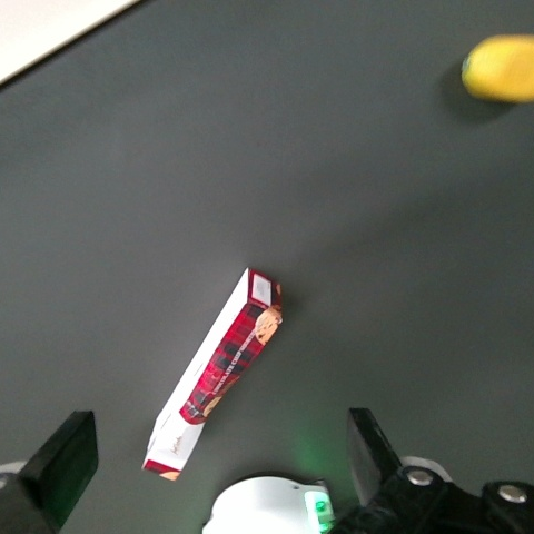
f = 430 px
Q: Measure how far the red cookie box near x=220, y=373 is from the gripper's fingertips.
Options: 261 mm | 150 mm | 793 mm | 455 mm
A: 261 mm
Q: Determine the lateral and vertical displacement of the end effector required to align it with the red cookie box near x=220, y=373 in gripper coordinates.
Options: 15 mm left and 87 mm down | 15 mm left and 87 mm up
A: 15 mm left and 87 mm down
